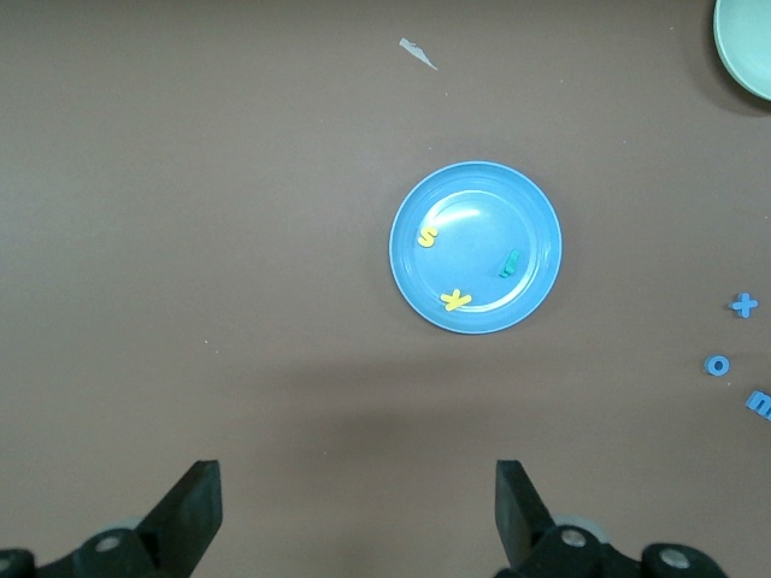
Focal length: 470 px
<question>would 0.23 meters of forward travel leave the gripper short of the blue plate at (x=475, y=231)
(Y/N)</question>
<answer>Y</answer>
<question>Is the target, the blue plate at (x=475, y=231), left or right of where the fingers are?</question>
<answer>right</answer>
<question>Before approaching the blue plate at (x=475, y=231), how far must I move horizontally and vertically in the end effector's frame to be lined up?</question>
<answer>0.111 meters to the right, then 0.102 meters up</answer>
